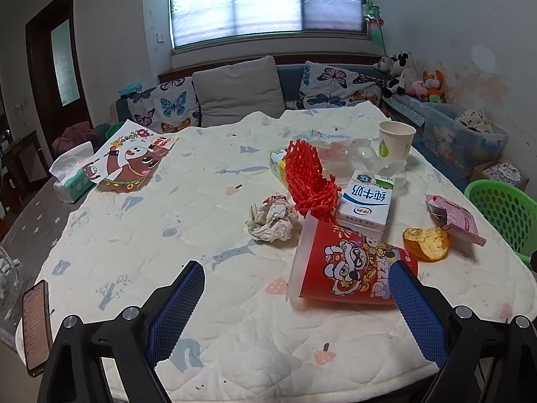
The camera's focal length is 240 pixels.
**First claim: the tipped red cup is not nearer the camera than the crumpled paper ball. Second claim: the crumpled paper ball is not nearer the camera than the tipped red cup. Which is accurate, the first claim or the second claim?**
the second claim

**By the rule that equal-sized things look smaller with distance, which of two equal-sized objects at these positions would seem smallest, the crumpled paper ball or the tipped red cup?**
the crumpled paper ball

